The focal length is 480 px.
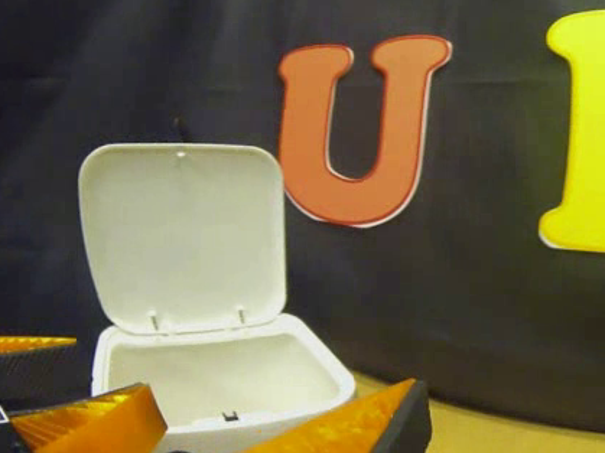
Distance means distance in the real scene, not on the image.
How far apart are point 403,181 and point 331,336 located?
0.331 meters

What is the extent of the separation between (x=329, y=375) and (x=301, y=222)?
0.422m

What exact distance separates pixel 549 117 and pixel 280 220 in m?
0.331

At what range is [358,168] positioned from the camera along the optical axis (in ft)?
2.234

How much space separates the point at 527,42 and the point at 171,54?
82.5 centimetres

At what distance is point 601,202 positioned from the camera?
42.1 cm

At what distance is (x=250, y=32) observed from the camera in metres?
0.887

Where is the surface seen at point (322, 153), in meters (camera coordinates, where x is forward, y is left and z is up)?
(0.735, -0.030, 0.129)

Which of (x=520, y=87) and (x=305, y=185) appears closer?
(x=520, y=87)

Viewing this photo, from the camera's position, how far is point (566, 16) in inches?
16.79

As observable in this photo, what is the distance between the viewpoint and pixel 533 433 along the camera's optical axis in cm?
55.7

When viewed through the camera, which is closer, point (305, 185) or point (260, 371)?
point (260, 371)

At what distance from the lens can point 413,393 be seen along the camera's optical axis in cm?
14.7

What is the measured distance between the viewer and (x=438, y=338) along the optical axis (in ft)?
2.022

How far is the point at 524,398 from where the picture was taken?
551 mm

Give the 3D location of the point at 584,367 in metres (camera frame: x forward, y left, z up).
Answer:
(0.472, -0.326, -0.212)

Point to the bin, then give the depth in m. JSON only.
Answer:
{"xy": [214, 377], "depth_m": 0.466}

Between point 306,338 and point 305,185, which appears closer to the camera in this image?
point 306,338
